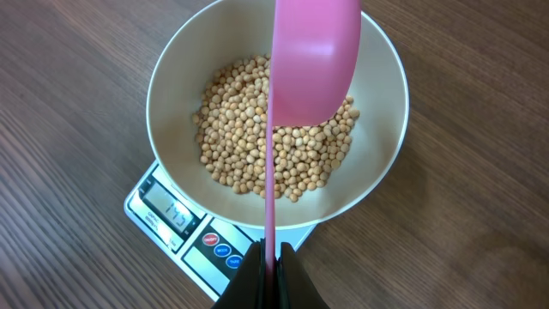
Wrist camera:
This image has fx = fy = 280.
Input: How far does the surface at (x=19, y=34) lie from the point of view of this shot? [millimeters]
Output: 336 millimeters.
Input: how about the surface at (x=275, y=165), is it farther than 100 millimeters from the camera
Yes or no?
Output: Yes.
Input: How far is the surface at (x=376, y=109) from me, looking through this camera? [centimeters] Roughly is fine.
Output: 20 centimeters.
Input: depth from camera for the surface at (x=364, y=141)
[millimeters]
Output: 211 millimeters.
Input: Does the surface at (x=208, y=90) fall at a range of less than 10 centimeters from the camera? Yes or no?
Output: No.
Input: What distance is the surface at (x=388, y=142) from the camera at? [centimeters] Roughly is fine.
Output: 18 centimeters.
